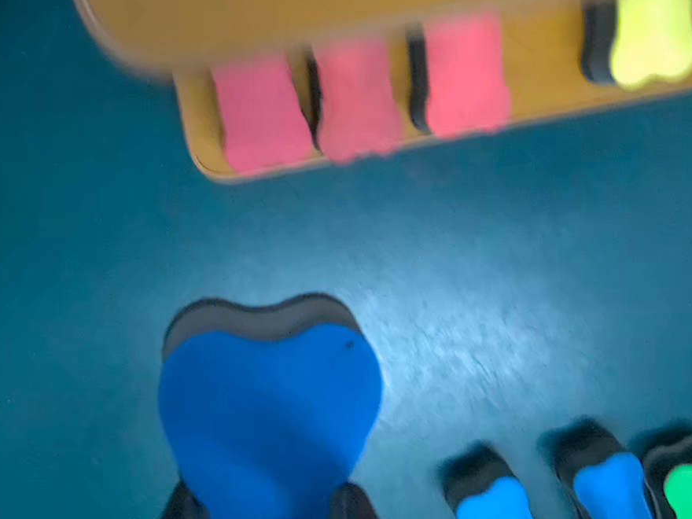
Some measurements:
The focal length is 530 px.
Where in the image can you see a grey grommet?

I don't see the grey grommet anywhere in the frame.

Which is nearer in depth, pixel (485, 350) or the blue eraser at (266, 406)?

the blue eraser at (266, 406)

